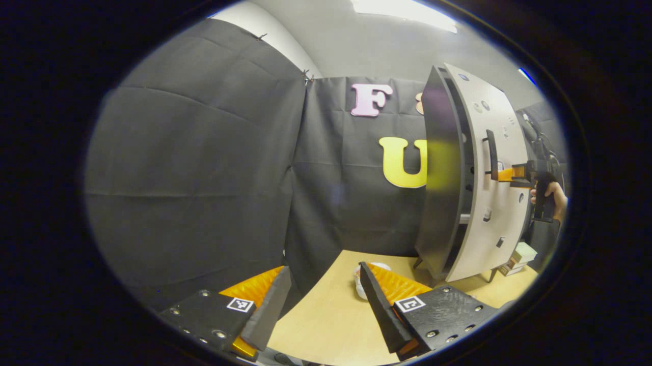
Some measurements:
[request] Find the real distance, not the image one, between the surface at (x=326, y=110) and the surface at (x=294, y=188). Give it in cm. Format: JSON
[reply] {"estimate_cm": 65.7}
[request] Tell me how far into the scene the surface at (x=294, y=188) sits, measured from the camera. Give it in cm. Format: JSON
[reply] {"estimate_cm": 101.3}
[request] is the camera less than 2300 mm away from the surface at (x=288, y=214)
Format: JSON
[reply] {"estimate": true}
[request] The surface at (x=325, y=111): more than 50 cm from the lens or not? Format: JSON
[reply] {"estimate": true}
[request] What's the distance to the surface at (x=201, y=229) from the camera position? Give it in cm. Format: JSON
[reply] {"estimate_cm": 48.6}
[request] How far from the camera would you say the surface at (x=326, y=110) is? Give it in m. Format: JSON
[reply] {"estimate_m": 1.034}
